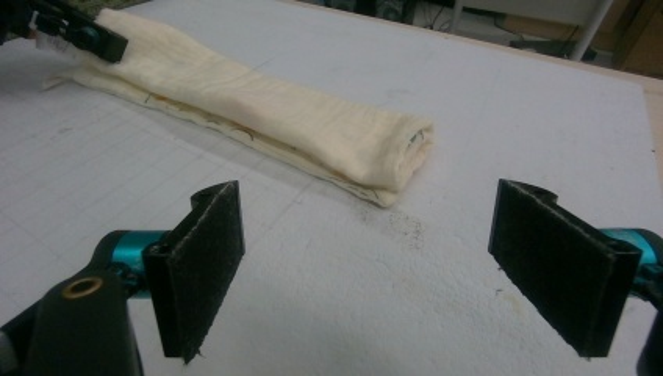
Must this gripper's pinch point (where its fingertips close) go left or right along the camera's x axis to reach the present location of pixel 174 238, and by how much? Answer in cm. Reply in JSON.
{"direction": "left", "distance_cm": 4.0}

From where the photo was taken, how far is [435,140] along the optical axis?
0.249 meters

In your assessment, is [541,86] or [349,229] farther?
[541,86]

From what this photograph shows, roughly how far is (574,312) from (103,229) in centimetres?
20.7

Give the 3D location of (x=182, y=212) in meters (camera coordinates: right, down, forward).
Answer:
(-0.085, 0.014, 0.193)

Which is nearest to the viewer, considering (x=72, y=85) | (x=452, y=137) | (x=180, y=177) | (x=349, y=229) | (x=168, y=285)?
(x=168, y=285)

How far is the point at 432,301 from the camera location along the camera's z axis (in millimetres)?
157

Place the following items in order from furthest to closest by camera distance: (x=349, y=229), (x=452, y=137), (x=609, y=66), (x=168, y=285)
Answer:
(x=609, y=66), (x=452, y=137), (x=349, y=229), (x=168, y=285)

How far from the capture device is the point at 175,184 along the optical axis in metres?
0.209

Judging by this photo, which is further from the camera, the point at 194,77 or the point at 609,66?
the point at 609,66

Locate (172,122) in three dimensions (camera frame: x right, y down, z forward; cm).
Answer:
(-12.0, -4.9, 25.7)

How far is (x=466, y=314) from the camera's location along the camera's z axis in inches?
6.05

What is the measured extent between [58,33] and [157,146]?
0.120m

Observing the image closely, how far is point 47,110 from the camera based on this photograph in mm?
267

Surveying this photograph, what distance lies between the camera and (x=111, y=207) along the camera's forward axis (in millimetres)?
194

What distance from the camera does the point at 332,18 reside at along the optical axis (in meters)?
0.437

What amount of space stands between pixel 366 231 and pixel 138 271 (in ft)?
0.433

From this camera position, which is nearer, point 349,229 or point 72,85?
point 349,229

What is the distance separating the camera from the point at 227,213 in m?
0.090

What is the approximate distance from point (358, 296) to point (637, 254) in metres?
0.113

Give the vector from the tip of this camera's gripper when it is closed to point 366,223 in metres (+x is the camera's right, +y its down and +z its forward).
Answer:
(0.011, 0.013, 0.078)

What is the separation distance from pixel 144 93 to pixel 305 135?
15.6 cm

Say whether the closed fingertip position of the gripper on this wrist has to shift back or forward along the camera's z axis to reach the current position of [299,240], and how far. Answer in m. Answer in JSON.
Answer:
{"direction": "forward", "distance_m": 0.068}

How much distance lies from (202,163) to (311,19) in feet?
0.963

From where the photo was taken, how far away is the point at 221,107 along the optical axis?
233 millimetres

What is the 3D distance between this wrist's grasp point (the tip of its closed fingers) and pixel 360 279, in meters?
0.065

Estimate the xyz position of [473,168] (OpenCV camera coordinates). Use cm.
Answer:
(9.5, -1.3, 22.7)
